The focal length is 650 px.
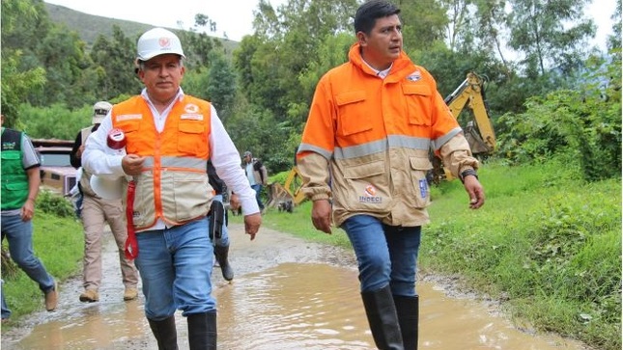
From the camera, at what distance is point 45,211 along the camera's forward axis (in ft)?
52.2

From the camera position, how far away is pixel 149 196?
343 centimetres

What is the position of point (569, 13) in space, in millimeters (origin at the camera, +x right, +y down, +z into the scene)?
(9511, -5949, 23938)

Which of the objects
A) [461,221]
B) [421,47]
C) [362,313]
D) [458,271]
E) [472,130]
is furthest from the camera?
[421,47]

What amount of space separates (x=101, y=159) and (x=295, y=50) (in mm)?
43310

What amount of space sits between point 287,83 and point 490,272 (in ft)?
130

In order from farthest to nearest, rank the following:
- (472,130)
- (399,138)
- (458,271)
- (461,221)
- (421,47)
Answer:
(421,47)
(472,130)
(461,221)
(458,271)
(399,138)

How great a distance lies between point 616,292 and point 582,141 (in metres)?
6.77

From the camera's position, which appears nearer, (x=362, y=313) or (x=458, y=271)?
(x=362, y=313)

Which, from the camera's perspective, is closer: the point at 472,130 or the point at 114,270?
the point at 114,270

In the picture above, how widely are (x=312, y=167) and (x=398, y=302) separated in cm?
89

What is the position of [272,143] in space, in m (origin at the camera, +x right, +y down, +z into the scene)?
(-2.10, -1.73, 35.31)

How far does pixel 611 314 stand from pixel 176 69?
3067 millimetres

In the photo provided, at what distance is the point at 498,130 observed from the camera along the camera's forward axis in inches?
975

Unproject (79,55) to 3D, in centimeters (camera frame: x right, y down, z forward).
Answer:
(-2007, -1037, 5619)

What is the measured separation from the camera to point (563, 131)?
415 inches

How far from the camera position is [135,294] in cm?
641

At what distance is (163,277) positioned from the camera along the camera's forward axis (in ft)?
11.5

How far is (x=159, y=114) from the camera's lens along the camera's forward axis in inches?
141

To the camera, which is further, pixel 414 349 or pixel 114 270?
pixel 114 270

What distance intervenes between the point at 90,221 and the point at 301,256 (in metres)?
3.46

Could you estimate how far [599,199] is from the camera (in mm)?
6793

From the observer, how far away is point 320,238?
1078cm
